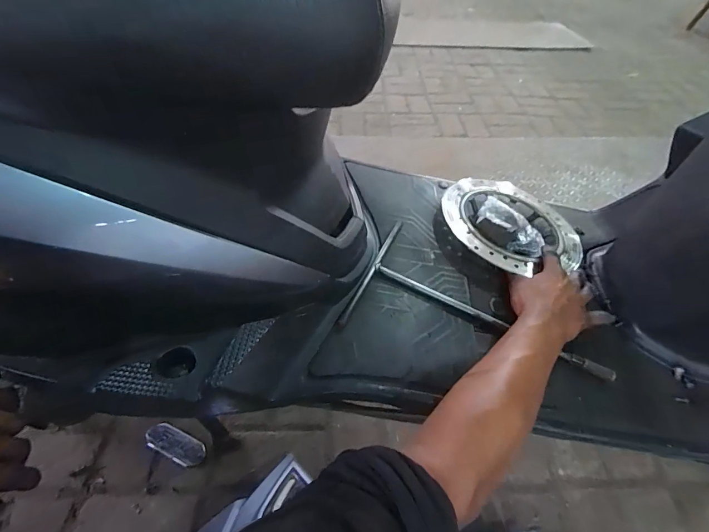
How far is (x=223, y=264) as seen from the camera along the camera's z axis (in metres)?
0.310

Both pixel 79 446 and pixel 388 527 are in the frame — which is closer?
pixel 388 527

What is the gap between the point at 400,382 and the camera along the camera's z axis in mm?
380

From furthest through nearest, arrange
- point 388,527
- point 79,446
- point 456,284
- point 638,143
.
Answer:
point 638,143
point 79,446
point 456,284
point 388,527

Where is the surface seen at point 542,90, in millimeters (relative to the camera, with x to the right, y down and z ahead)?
(972, -906, 1908)

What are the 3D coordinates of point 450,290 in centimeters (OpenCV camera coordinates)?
(12.6, 3.2, 48.3)

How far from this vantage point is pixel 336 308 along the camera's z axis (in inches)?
16.78

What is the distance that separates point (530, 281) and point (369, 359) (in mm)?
231

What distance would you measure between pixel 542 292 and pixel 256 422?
23.62 inches

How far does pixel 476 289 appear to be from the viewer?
0.489 m

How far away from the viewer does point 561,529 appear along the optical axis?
0.629 meters

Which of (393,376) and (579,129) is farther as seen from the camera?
(579,129)

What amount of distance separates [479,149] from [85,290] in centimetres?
148.7

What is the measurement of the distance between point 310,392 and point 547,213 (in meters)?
0.474

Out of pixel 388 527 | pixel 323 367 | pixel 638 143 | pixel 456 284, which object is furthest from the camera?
pixel 638 143

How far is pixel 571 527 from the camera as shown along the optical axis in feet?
2.067

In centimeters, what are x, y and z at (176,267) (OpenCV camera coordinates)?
(-14.1, 0.2, 29.1)

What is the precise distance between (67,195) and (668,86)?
2.767 meters

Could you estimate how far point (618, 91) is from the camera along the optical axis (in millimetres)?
1976

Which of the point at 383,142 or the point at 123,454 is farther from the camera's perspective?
the point at 383,142

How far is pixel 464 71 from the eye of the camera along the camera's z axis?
2117mm

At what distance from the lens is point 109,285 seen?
0.964 feet

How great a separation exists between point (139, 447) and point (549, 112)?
202.7 centimetres
